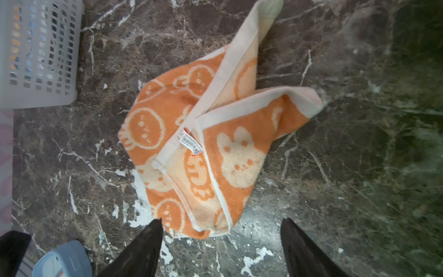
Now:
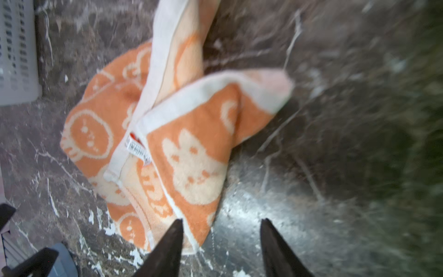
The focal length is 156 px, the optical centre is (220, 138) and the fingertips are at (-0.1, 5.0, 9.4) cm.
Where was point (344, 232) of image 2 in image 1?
[346, 206]
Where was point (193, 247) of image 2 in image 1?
[229, 227]
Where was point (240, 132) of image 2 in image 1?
[279, 131]
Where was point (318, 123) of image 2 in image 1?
[325, 126]
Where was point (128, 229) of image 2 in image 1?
[165, 214]
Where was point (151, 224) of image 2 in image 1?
[191, 206]
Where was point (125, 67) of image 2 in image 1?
[176, 78]
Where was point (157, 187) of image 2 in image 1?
[201, 174]
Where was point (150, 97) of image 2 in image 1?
[208, 101]
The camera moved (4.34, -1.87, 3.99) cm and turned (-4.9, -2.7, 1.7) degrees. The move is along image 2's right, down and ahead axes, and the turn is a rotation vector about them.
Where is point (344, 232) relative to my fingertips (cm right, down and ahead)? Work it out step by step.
In image 1: (346, 206)
Lens distortion: small
Without the rotation = (346, 206) rotated by (4.9, 2.7, -1.7) degrees = (356, 189)
Parallax in y = 189 - 232 = -43 px
Pixels from centre = 189 - 138 = 51 px
Depth = (focal length * move down - pixels from centre * move ahead) / parallax = (156 * (-1.87) - 51 * 3.99) / (-43) = (-291.72 - 203.49) / (-43) = -495.21 / (-43) = 11.5 cm
Right of the camera: about 9.2 cm
Down from the camera: about 6.5 cm
Offset = (right, down, depth) - fingertips = (9.2, 6.5, 11.5) - (-0.1, 5.0, 9.4) = (9.3, 1.5, 2.1) cm
If I closed now, would that point be between the fingertips? no
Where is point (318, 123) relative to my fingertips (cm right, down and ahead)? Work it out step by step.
In image 1: (325, 126)
Lens distortion: small
Without the rotation = (325, 126) rotated by (4.9, 2.7, -1.7) degrees = (337, 108)
Parallax in x = 337 - 318 = 19 px
Pixels from centre = 337 - 220 = 117 px
Depth = (focal length * move right - pixels from centre * move ahead) / parallax = (156 * 4.34 - 117 * 3.99) / 19 = (677.04 - 466.83) / 19 = 210.21 / 19 = 11.1 cm
Right of the camera = (x - centre x) * depth / focal length = (318 - 220) * 11.1 / 156 = 7.0 cm
Down from the camera = (y - centre y) * depth / focal length = (123 - 138) * 11.1 / 156 = -1.1 cm
Offset = (right, down, depth) - fingertips = (7.0, -1.1, 11.1) - (-0.1, 5.0, 9.4) = (7.1, -6.1, 1.7) cm
If I closed now, would that point be between the fingertips? no
